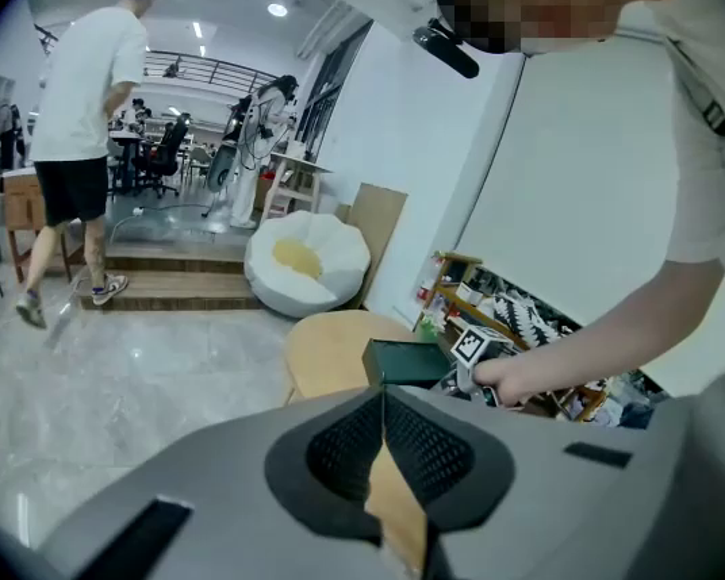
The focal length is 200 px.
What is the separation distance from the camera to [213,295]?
3.858ft

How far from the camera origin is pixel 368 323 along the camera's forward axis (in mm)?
785

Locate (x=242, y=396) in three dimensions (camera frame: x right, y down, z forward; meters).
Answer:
(-0.547, 0.479, 0.805)

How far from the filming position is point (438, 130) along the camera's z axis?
3.427ft

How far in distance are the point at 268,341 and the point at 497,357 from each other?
1.18 m

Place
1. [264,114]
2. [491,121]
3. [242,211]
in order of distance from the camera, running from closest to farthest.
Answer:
[491,121]
[264,114]
[242,211]

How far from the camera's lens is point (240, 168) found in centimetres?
157.0

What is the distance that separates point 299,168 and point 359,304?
1498 millimetres

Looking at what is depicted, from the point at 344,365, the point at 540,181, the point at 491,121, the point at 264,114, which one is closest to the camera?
the point at 344,365

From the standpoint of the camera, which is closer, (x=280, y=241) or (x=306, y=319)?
(x=306, y=319)

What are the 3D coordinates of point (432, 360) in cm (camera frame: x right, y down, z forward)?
(20.6, 21.3, 57.0)

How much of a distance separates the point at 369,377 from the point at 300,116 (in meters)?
6.78

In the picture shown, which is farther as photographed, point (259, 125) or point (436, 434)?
point (259, 125)

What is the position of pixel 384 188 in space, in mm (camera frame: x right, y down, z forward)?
(162, -786, 1467)

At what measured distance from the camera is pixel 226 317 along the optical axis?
118.7 cm

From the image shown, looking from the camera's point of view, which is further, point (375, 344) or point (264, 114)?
point (264, 114)

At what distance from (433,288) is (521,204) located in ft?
2.42

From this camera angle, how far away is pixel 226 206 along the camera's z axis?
233.1 centimetres

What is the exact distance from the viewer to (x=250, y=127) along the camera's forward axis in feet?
4.50

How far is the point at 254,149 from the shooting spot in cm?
150.1

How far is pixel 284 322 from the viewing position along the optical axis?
1.34m

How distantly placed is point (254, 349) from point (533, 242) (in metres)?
1.60

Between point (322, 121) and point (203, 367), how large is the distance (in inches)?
179.92
